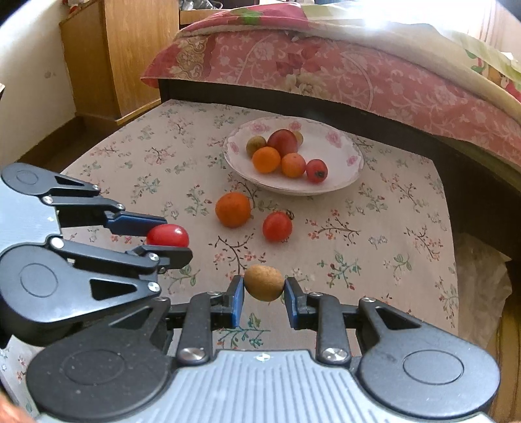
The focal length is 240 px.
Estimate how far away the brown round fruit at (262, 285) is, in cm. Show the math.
Physical size ≈ 2.1 cm
Endpoints: (261, 300), (265, 265)
Size in the image = √((265 - 261)² + (300 - 265)²) = 35 px
Distance from the camera = focal length × physical size / size in the image = 240 × 2.1 / 35 = 14.4 cm
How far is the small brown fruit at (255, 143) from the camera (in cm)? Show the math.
Physical size ≈ 2.9 cm
Endpoints: (246, 151), (263, 137)
Size in the image = √((263 - 246)² + (151 - 137)²) = 22 px
Distance from the camera = focal length × physical size / size in the image = 240 × 2.9 / 22 = 31.6 cm
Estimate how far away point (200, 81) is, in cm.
43.2
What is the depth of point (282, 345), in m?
0.176
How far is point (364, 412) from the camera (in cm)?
3.6
